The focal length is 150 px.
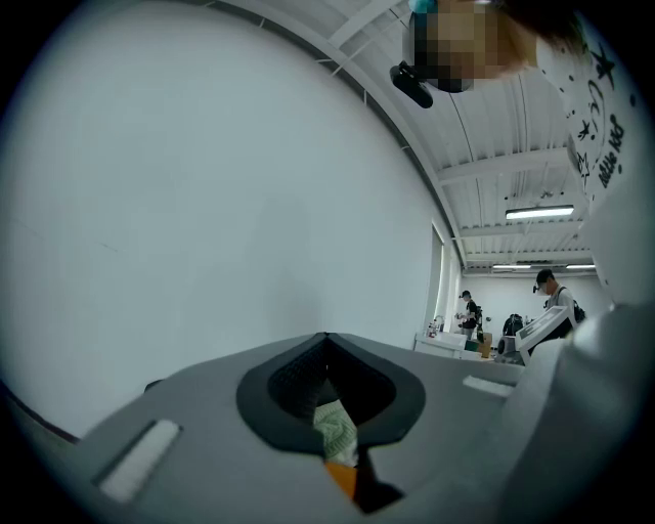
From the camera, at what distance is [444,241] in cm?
266.2

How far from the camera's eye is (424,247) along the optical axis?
1.548 m

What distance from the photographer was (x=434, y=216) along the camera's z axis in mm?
2155

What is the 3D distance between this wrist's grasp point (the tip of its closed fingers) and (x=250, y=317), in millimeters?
487

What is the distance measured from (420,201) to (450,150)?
75.0 cm

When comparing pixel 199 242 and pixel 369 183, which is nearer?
pixel 199 242

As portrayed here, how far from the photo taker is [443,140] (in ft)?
3.968

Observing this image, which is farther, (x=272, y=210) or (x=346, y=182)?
(x=346, y=182)

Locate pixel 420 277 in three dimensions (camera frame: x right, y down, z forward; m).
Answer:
(0.946, 0.204, 1.437)

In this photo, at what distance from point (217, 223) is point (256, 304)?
30.1 centimetres

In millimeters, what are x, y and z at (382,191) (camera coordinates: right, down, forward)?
(396, -486, 1041)

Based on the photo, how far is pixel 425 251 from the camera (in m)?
1.565

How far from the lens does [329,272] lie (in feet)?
2.322

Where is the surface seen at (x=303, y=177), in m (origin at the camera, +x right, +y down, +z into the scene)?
(-0.110, -0.360, 0.635)

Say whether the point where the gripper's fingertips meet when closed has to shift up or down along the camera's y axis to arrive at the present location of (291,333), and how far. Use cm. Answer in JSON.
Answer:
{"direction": "down", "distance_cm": 25.0}

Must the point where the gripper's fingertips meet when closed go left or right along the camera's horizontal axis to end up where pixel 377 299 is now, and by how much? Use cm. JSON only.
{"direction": "right", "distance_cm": 30.7}

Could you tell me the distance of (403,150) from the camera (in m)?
1.426

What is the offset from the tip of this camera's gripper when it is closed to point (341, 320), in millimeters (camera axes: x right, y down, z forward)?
(59, 267, 637)

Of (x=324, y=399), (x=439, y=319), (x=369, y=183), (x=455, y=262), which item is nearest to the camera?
(x=324, y=399)

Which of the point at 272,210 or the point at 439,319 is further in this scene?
the point at 439,319

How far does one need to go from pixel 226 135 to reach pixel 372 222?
0.866 m

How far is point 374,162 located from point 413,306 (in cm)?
131.7

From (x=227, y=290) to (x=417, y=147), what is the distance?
6.413 ft

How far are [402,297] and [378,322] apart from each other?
38.1 cm

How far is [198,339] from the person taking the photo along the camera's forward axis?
362 mm

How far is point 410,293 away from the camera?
128.1 cm

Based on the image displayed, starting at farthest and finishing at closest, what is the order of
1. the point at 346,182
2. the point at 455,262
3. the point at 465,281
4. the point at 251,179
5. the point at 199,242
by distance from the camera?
the point at 465,281, the point at 455,262, the point at 346,182, the point at 251,179, the point at 199,242
